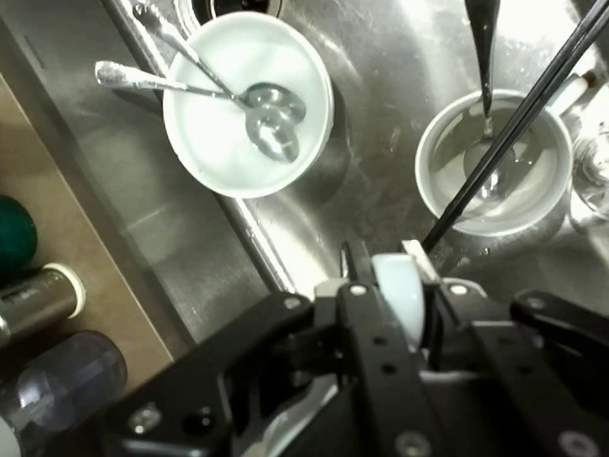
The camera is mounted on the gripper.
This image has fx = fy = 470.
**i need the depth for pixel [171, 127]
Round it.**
about 0.45 metres

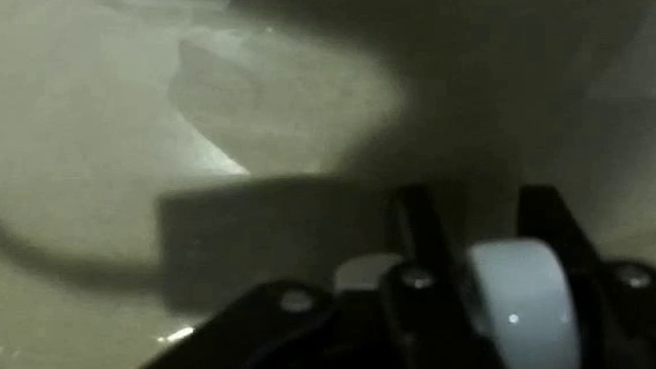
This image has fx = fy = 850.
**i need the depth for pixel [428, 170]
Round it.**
about 0.18 metres

